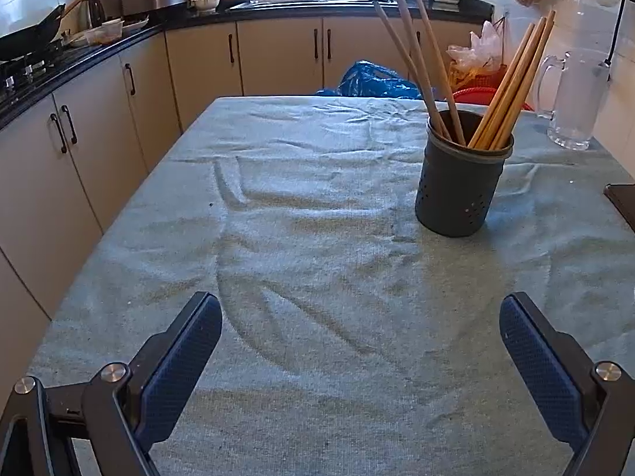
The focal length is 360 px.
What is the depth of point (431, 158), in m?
0.32
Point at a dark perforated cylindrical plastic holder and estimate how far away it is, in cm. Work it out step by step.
Pixel: (460, 178)
Edges: (420, 175), (495, 189)
Size in pixels = √((495 − 420)² + (189 − 175)²) = 76 px
Physical size ≈ 7.2 cm
Depth = focal length × physical size ÷ size in pixels = 360 × 7.2 ÷ 76 = 34.1 cm
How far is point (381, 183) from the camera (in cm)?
42.3
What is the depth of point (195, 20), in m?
1.33
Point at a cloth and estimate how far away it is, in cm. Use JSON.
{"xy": [362, 415], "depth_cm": 20.3}
